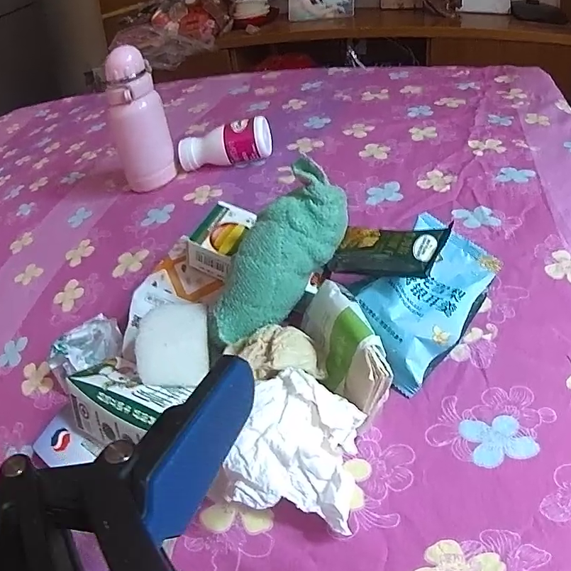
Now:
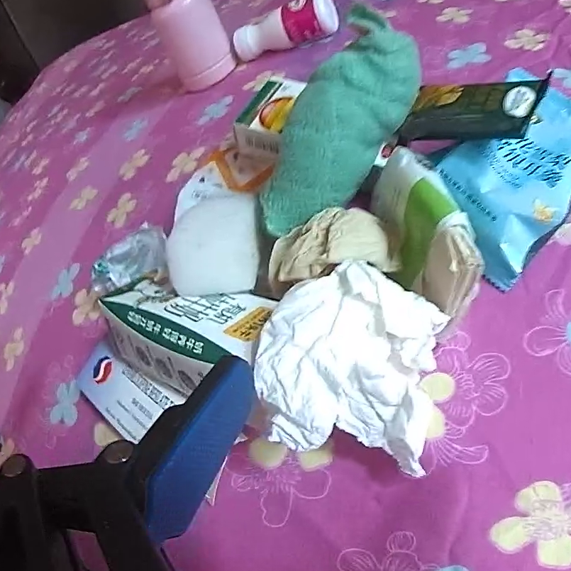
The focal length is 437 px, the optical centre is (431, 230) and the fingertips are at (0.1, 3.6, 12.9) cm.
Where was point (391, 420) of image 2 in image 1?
[323, 492]
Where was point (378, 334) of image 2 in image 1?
[314, 424]
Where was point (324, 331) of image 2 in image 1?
[275, 420]
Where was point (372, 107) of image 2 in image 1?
[308, 246]
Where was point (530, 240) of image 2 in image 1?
[429, 358]
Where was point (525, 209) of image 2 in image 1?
[426, 334]
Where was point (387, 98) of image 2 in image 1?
[320, 240]
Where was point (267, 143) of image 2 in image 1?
[214, 261]
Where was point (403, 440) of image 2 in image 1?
[333, 506]
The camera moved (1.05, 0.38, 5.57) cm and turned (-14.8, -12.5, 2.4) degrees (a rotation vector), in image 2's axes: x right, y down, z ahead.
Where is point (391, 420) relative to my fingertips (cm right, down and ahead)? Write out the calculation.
Same point in image 1: (323, 492)
Lens distortion: too large to triangulate
Depth by eye ≈ 15.5 cm
Right of the camera ≈ -1.5 cm
Down from the camera ≈ 7.3 cm
From the fingertips = (right, down, depth) - fingertips = (-1.5, 7.3, 15.5) - (0.1, 3.6, 12.9) = (-1.6, 3.7, 2.6) cm
Between the fingers? no
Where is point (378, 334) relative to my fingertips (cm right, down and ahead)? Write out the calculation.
Same point in image 1: (314, 424)
Lens distortion: too large to triangulate
Depth by eye ≈ 15.1 cm
Right of the camera = (x - centre x) · depth / focal length = (378 - 431) · 15.1 / 437 = -1.8 cm
Down from the camera = (y - centre y) · depth / focal length = (334 - 230) · 15.1 / 437 = 3.6 cm
From the fingertips = (right, down, depth) - fingertips = (-1.8, 3.6, 15.1) - (0.1, 3.6, 12.9) = (-1.9, 0.0, 2.2) cm
Between the fingers? no
